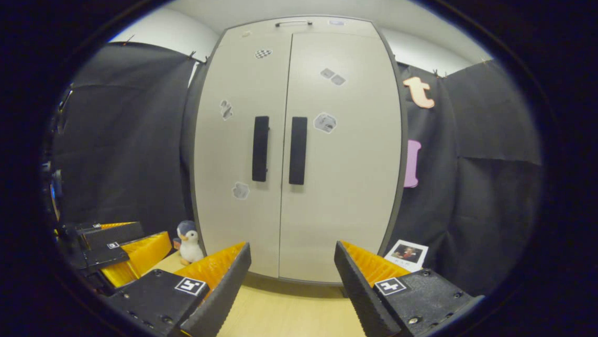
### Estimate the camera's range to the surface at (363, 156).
0.292 metres

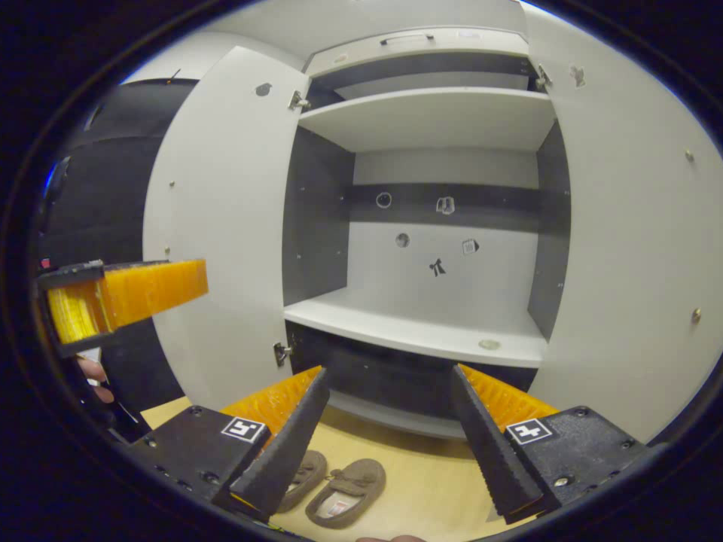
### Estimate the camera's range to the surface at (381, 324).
0.400 metres

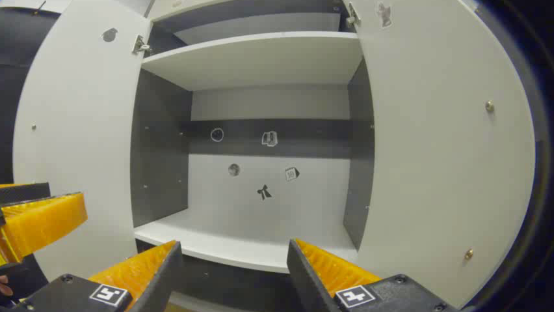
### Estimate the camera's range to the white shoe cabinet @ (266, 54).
0.382 metres

